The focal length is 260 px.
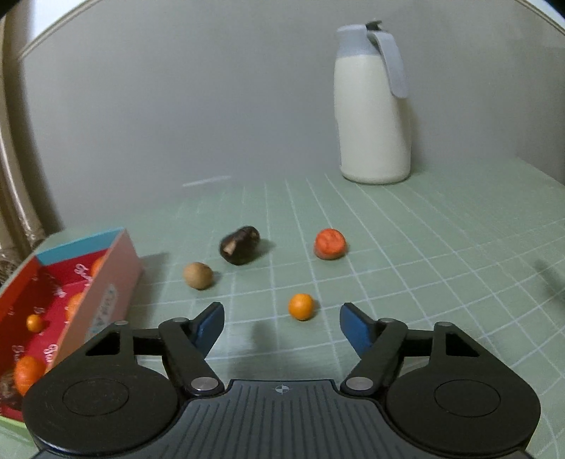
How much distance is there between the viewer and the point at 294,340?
0.179 m

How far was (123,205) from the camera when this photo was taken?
0.531 metres

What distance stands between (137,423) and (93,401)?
1.5 cm

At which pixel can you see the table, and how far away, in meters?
(424, 247), 0.246 meters

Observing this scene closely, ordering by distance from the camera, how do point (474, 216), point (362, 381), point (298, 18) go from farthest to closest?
point (298, 18) > point (474, 216) > point (362, 381)

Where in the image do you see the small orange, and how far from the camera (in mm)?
(301, 306), 188 mm

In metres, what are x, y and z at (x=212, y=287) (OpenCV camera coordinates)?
(-0.066, 0.042, 0.245)

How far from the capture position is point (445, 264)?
0.218 m

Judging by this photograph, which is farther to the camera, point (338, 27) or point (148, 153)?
point (148, 153)

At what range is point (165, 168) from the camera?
49.8 centimetres

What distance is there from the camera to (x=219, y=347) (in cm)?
18.1

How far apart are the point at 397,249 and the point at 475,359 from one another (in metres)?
0.203

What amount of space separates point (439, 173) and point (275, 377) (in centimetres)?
45.5

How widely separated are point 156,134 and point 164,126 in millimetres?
24

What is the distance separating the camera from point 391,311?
7.31 inches

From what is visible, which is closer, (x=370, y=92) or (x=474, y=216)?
(x=474, y=216)

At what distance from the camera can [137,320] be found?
21.3 cm

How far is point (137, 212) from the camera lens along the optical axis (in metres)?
0.472

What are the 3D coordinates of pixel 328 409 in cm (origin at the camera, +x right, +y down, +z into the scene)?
(1.1, 3.8, 5.2)

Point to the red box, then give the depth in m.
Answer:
[117, 279], 0.216 m
